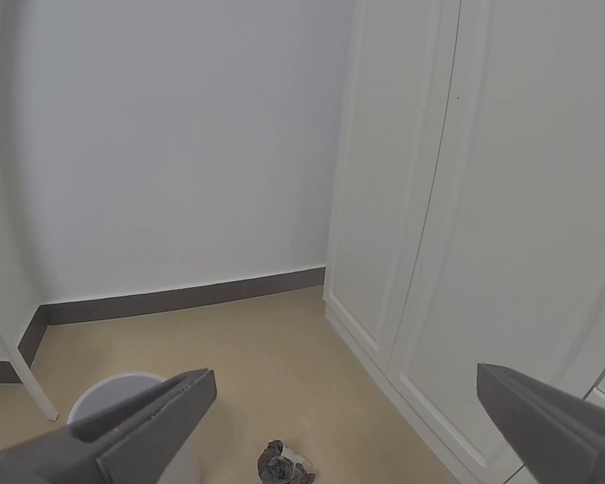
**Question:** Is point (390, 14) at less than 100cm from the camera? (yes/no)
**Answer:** Yes

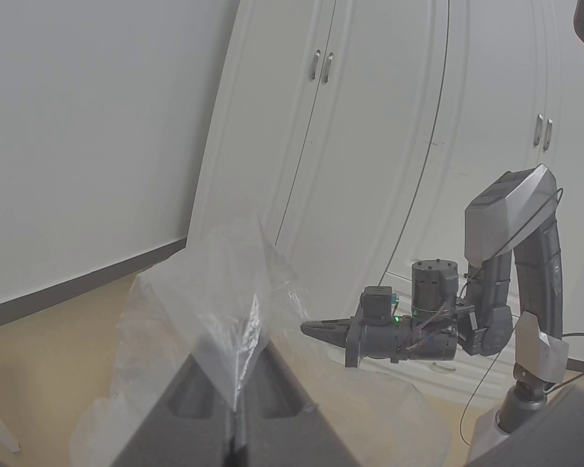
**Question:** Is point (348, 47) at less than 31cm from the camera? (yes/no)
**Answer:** No

